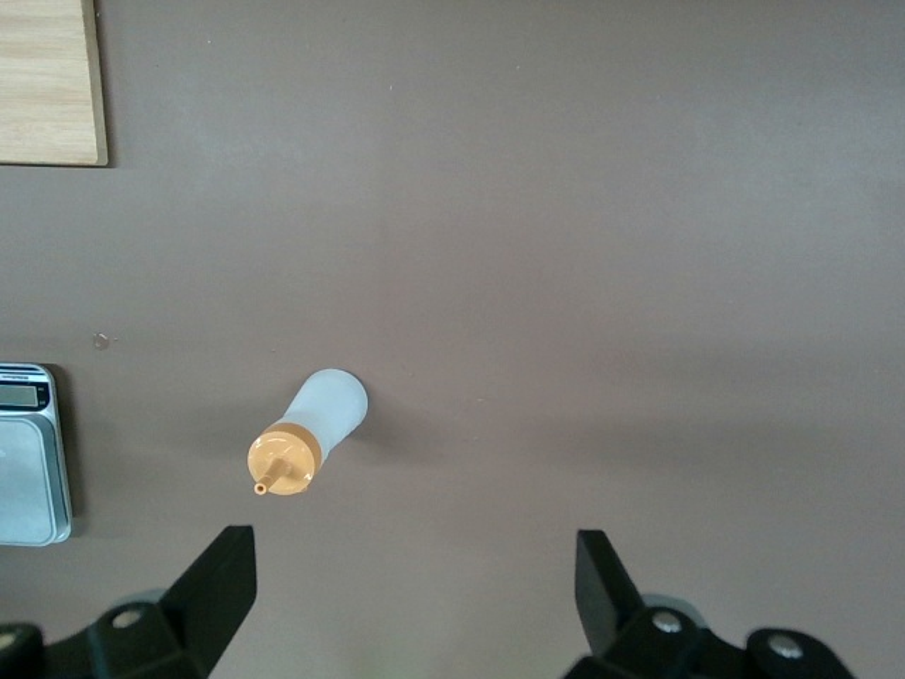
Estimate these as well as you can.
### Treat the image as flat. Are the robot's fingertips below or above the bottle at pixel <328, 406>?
In the image, the robot's fingertips are below the bottle at pixel <328, 406>.

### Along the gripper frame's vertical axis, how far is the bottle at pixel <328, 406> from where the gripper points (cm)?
You'd move 3.5 centimetres down.

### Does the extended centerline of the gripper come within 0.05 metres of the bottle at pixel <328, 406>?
No.

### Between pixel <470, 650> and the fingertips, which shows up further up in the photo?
The fingertips are further up in the photo.

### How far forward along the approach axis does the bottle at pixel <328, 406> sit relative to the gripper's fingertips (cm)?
Something like 32.0 centimetres.

